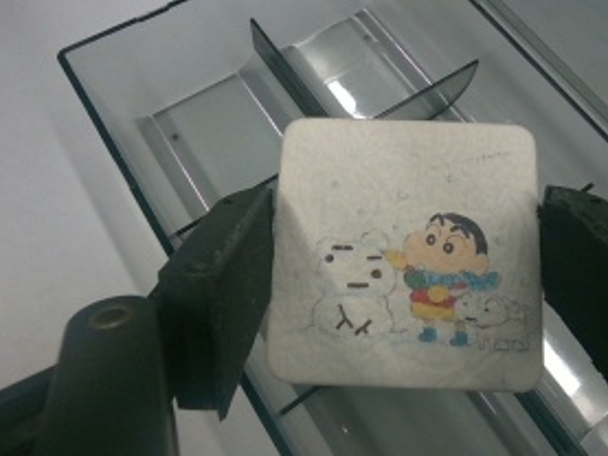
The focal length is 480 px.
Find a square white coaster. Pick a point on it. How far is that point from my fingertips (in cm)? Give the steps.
Where the fingertips would meet: pixel (403, 219), depth ≈ 11.2 cm
Square white coaster: pixel (407, 303), depth ≈ 9.2 cm
Forward = object depth - fingertip depth = 9.2 - 11.2 = -2.0 cm
Right of the fingertips ≈ -0.1 cm
Down from the fingertips ≈ 1.5 cm
Total distance = √(forward² + right² + down²) = √((-2.0)² + (-0.1)² + 1.5²) = 2.5 cm
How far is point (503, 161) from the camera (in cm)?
9.9
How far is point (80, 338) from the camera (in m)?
0.061
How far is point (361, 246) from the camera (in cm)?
9.6
